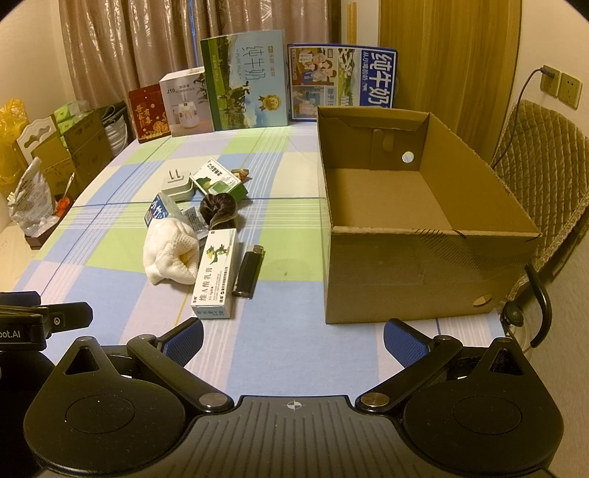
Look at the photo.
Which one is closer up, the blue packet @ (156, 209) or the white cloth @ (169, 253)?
the white cloth
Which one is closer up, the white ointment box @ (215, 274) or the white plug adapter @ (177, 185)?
the white ointment box
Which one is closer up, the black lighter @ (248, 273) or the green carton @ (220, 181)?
the black lighter
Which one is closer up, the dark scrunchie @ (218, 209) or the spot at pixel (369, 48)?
the dark scrunchie @ (218, 209)
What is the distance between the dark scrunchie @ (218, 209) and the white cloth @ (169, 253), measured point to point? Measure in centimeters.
10.8 centimeters
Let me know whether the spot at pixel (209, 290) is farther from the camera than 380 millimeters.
no
